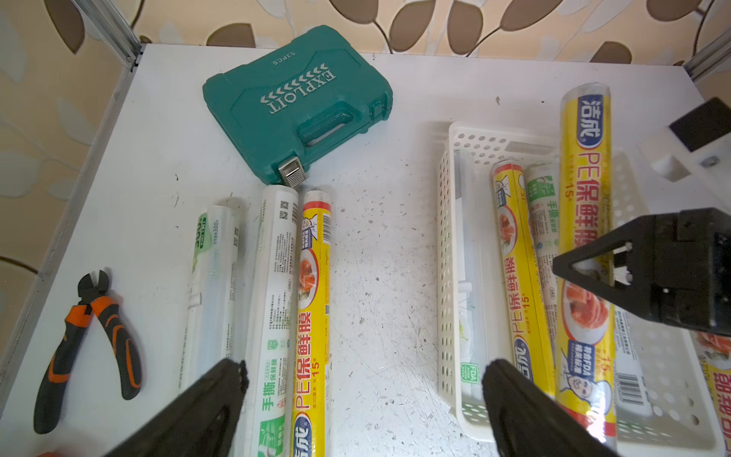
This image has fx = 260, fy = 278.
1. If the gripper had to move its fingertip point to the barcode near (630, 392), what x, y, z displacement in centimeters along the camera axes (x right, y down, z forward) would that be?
(29.1, 11.9, 18.2)
